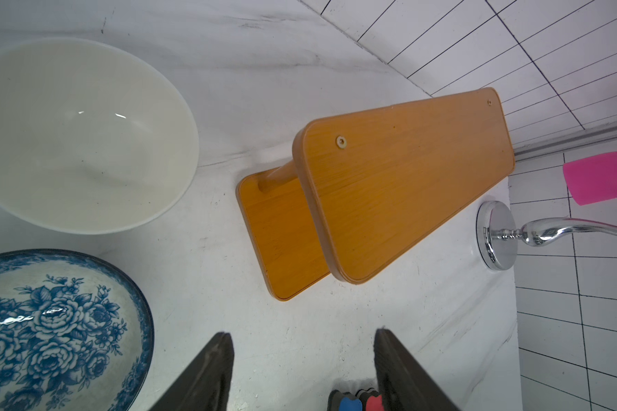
> The plain white bowl seen at (72,135): does the gripper go up or down in its camera picture to point straight at it?
A: down
B: up
B
> What is the lateral distance, with direction, from the gripper tips to the plain white bowl seen at (72,135)?
A: right: 18.0 centimetres
B: left: 18.0 centimetres
B
> Is the target, the blue floral bowl seen at (43,333), left or right of where the fingers are?
A: right
B: left
B
